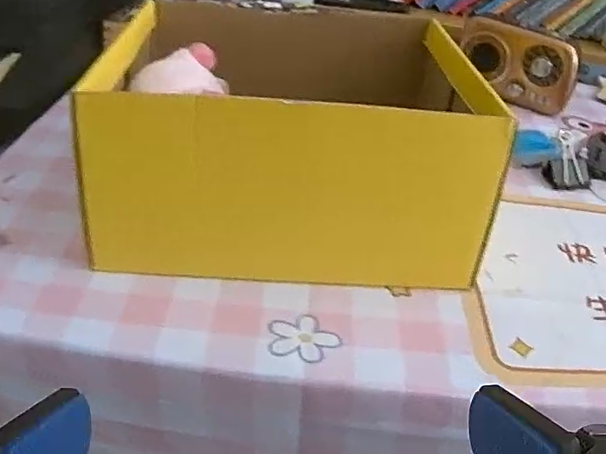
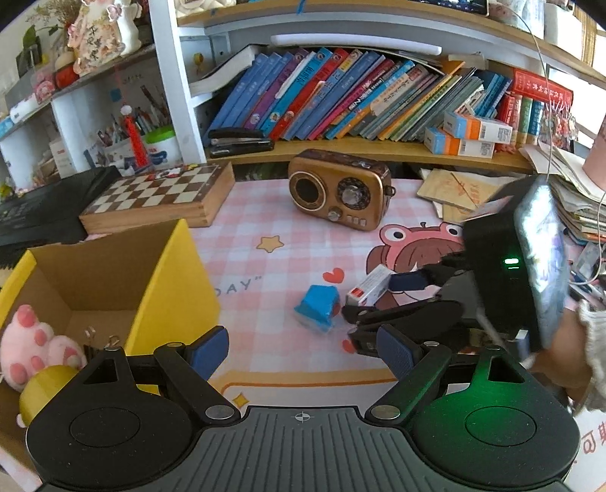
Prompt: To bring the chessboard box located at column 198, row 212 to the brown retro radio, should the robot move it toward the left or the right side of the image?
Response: right

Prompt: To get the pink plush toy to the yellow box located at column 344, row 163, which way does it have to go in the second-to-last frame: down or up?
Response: down

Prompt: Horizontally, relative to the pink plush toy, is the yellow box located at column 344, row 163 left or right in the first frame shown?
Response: right

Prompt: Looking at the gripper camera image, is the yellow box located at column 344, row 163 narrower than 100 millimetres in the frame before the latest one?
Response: no

